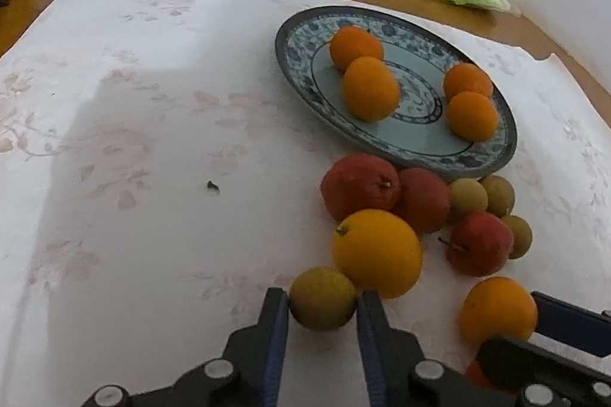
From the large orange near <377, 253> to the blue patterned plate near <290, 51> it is 0.150 m.
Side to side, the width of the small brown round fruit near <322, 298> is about 0.024 m.
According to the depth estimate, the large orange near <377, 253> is 0.127 m from the camera.
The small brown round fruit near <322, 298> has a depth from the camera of 0.120 m.
